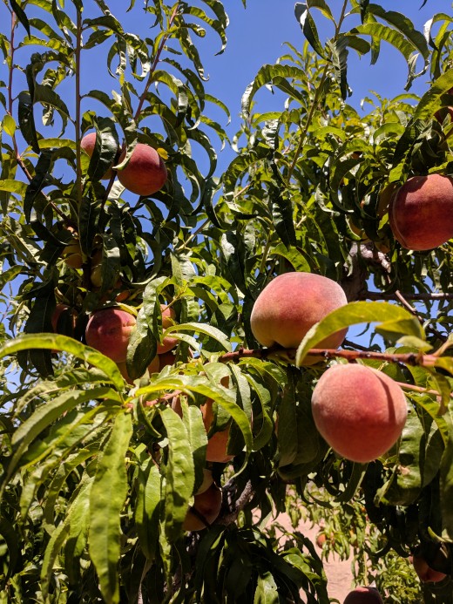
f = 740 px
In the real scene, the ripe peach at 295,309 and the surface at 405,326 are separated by 6.9 inches, point to point.
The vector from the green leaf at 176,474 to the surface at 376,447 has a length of 6.3 inches.
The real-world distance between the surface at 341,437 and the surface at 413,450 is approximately 4.3 inches.
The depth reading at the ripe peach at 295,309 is 25.4 inches.
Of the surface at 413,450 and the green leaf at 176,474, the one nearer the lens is the green leaf at 176,474.
